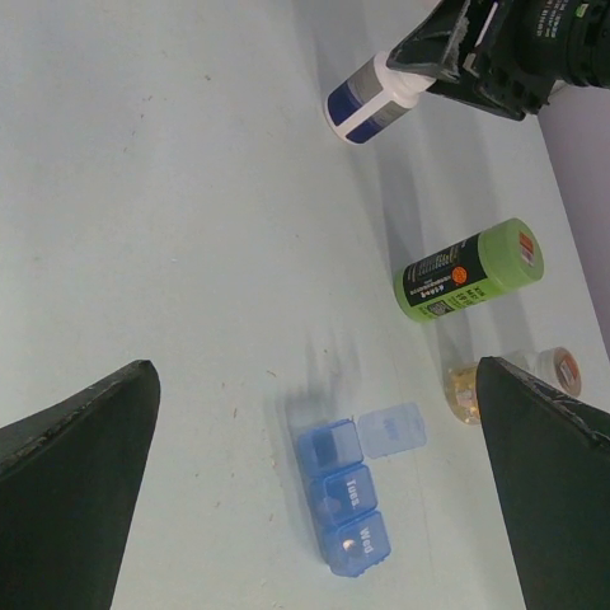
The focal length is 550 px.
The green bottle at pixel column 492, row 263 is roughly 4.6 cm across.
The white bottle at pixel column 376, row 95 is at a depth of 42.5 cm.
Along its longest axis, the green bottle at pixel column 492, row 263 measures 11.2 cm.
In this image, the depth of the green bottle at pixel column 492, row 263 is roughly 38.7 cm.
